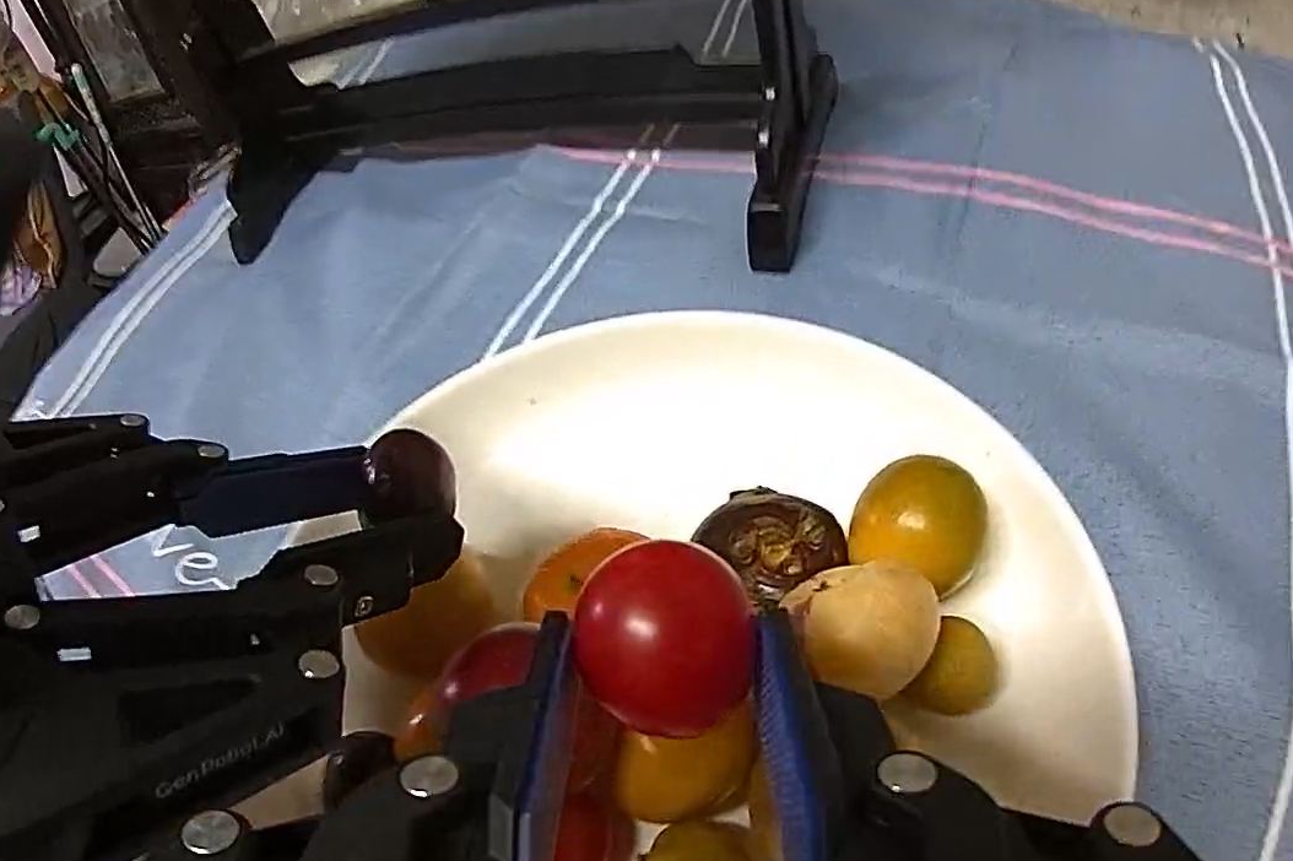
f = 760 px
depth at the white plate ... 24.9 centimetres
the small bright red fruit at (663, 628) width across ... 2.7 centimetres
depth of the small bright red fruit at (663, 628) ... 10.7 centimetres
